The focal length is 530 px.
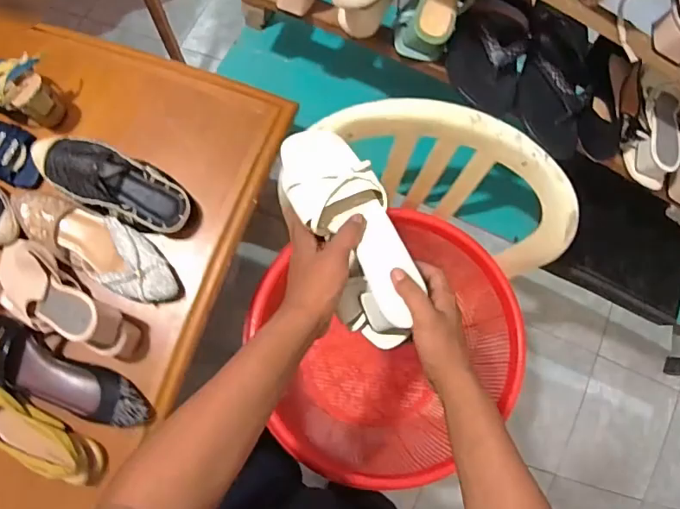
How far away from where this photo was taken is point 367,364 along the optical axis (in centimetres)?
101.9

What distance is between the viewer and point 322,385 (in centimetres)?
99.1

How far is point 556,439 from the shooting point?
56.55 inches

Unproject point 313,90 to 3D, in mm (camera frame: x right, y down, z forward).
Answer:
(-46, -287, 900)

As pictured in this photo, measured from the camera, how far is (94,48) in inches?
29.12

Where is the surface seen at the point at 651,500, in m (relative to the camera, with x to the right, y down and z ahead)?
(1.043, 0.816, 1.419)

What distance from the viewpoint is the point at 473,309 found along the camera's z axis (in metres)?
1.016

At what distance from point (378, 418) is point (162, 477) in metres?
0.676

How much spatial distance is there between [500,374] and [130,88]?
2.535 feet

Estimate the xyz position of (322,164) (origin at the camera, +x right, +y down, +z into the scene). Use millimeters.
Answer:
(-18, -95, 556)

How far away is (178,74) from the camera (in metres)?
0.733

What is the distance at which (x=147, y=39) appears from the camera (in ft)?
5.013

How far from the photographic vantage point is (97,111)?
725 millimetres

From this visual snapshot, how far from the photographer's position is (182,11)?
1.593 m

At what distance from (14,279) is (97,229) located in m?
0.135
